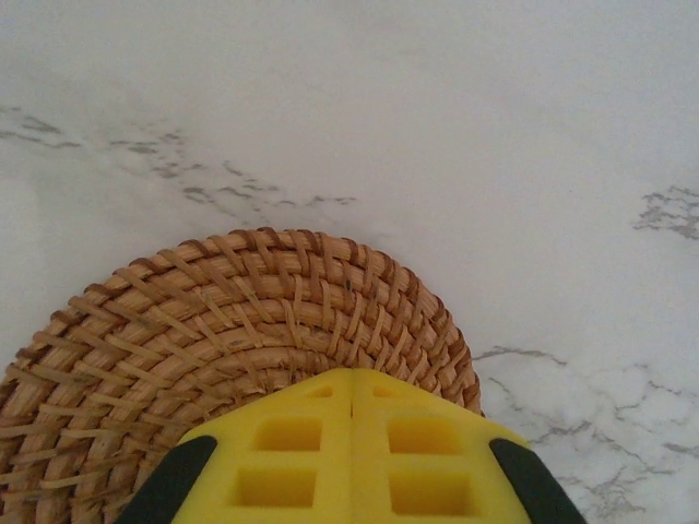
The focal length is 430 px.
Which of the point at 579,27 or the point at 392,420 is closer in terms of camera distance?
the point at 392,420

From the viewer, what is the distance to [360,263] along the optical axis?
0.093m

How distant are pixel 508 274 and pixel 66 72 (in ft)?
0.353

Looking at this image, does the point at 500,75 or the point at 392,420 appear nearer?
the point at 392,420

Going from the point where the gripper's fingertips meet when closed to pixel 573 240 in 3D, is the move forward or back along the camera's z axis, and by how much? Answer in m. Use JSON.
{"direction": "forward", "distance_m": 0.025}

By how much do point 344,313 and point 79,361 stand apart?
0.164 feet

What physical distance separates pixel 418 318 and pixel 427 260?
1.5 centimetres

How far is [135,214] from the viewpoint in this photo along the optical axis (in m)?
0.082

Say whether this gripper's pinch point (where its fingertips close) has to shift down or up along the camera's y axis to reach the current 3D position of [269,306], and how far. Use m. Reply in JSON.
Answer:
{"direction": "up", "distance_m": 0.020}

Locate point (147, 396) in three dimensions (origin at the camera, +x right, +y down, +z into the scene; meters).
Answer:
(-0.037, 0.026, 0.079)

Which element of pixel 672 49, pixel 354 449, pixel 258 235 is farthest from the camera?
pixel 672 49

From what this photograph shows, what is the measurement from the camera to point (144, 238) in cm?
8.3

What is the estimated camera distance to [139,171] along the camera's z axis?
0.269 ft

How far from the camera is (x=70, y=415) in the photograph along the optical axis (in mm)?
75

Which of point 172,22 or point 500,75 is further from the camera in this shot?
point 500,75

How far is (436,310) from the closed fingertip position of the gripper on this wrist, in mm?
27

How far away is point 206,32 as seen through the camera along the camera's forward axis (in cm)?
8.5

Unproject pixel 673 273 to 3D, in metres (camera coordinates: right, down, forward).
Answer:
(0.104, 0.004, 0.136)

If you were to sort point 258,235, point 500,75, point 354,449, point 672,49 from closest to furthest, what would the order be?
point 354,449 < point 258,235 < point 500,75 < point 672,49

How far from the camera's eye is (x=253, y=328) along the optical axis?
0.085 meters

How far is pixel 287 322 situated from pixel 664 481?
0.142 meters

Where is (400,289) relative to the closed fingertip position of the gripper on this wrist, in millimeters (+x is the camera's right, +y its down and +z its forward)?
(11, -23, 2)

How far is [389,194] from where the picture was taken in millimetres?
100

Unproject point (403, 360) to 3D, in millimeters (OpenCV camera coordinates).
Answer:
(13, 23, 97)

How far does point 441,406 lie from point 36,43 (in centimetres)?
9.6

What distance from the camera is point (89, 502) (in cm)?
7.9
